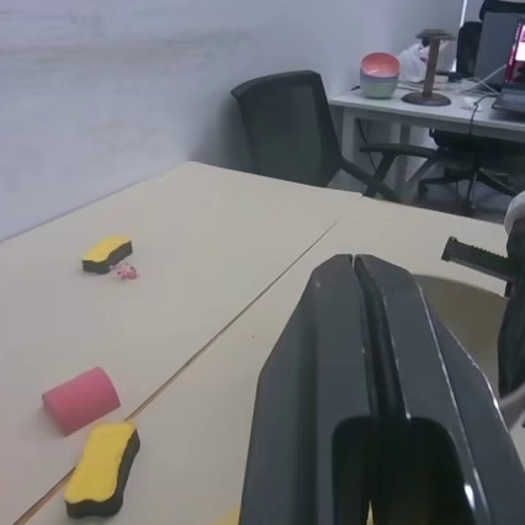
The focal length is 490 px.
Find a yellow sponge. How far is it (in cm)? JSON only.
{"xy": [96, 486], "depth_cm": 33.3}
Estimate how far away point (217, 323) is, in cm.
53.1
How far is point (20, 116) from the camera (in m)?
0.677
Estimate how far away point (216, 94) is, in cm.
100.0
